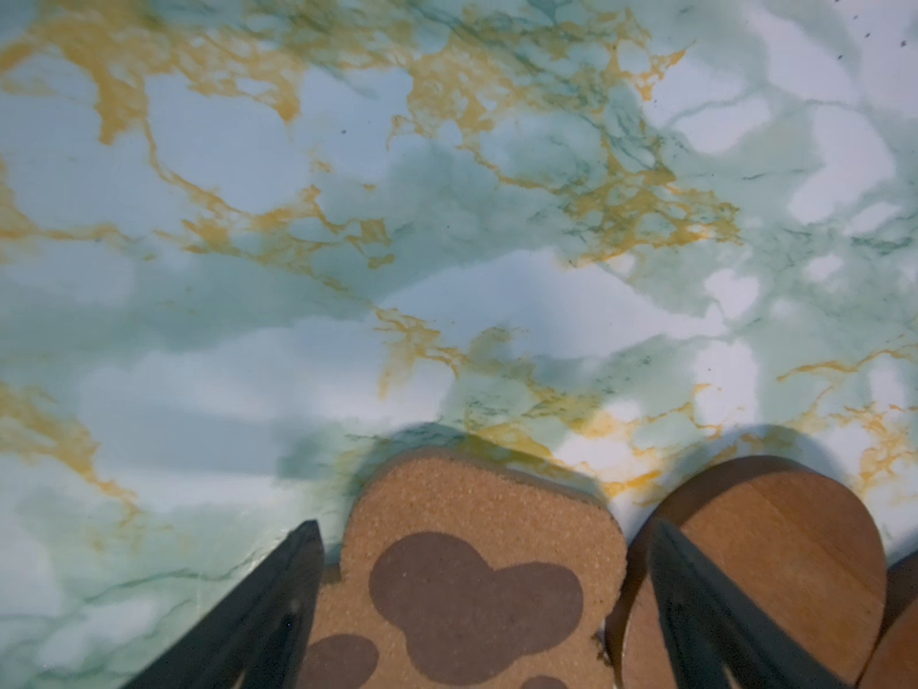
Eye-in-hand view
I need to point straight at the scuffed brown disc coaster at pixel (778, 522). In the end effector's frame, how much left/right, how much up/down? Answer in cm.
Shift 10 centimeters right and 3 centimeters down.
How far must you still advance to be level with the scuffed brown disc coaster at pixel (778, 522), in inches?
About 1 inch.
